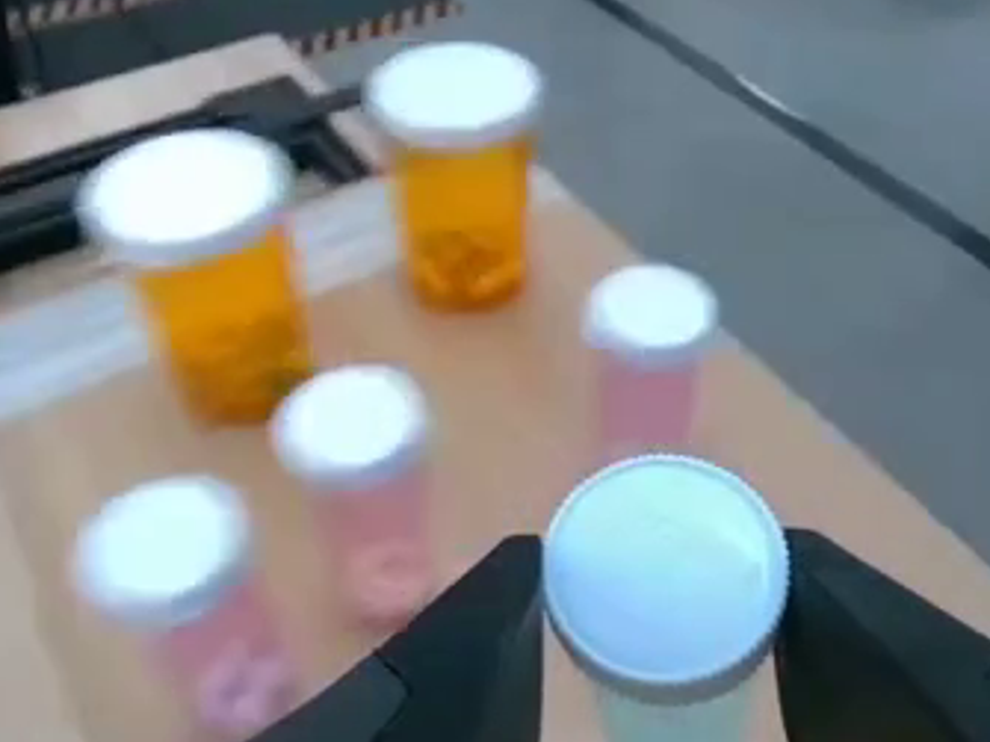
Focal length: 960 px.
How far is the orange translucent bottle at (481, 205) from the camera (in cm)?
27.4
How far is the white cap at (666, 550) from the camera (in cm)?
10.1
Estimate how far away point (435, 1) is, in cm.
256.1
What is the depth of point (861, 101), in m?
2.268
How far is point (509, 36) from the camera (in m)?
2.449
